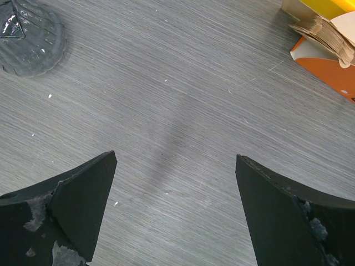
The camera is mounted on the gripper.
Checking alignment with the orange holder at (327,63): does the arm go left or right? Looks like right.
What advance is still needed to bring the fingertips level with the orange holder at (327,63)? Close to 0.16 m.
